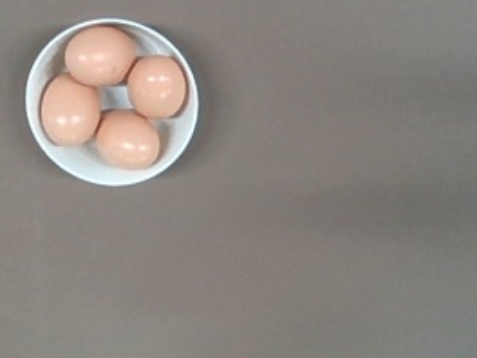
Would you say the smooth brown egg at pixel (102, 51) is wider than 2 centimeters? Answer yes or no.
Yes.

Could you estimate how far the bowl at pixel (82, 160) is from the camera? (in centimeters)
50.7

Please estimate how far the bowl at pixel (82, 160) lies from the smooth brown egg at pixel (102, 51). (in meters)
0.083

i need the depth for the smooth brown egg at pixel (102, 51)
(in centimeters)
47.4

